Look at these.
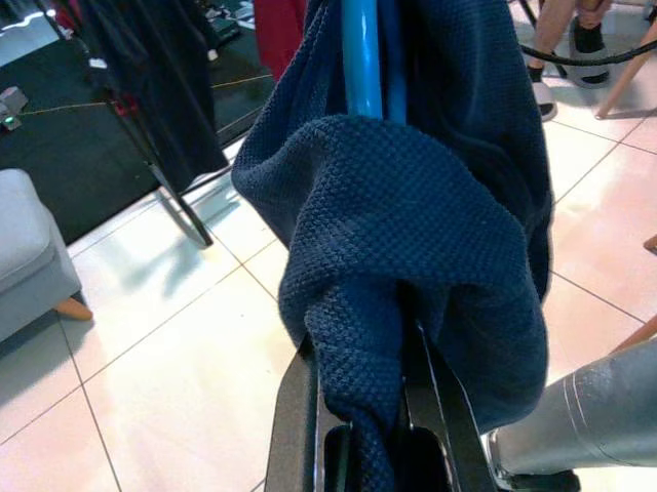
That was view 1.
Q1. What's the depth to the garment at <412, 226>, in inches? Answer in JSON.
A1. {"answer_in": 2.8}

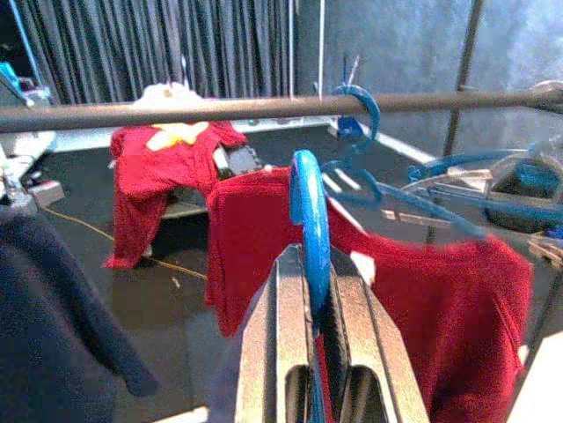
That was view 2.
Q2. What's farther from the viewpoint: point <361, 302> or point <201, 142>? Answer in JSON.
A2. {"answer": "point <201, 142>"}

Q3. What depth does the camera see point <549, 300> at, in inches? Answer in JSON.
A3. {"answer_in": 23.3}

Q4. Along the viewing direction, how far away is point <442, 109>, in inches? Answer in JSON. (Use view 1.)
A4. {"answer_in": 4.3}

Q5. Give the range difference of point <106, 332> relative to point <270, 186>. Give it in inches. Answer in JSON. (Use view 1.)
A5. {"answer_in": 44.7}

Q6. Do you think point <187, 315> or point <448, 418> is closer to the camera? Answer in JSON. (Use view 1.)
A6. {"answer": "point <448, 418>"}

